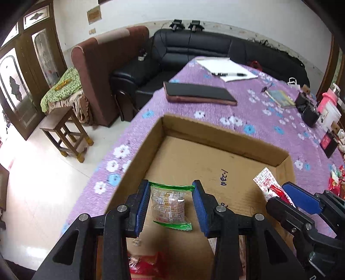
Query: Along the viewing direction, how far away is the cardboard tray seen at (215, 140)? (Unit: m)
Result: 0.18 m
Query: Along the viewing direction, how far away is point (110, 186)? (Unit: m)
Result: 0.15 m
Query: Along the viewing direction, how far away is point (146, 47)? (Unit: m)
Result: 1.15 m
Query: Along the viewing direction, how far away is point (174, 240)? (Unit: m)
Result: 0.12 m
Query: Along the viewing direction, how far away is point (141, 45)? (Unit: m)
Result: 1.13 m
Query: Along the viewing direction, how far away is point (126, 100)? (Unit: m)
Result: 1.13 m
